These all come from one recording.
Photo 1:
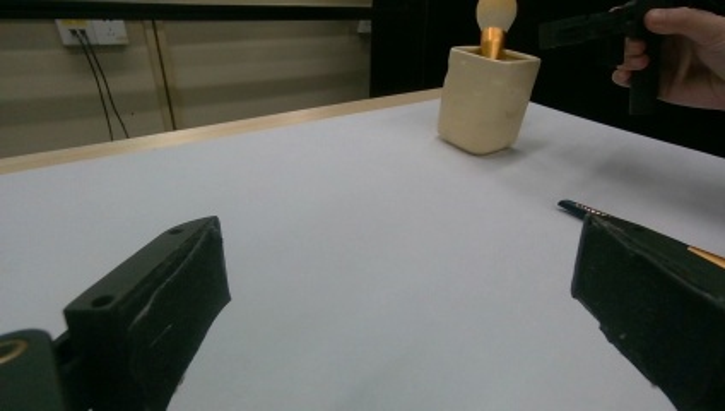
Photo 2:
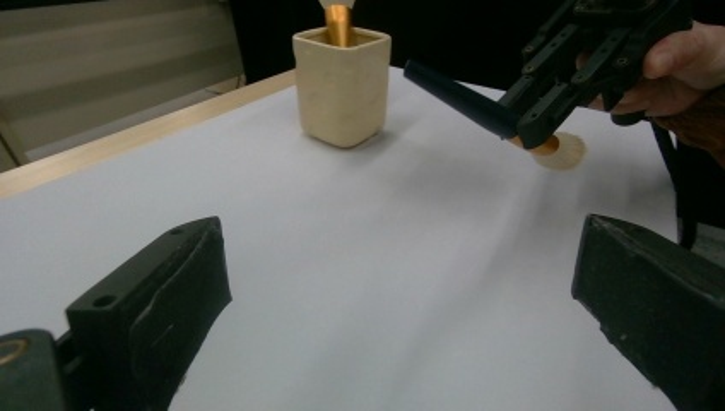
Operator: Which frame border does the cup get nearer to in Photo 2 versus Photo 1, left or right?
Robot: left
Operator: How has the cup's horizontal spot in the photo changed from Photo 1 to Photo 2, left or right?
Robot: left
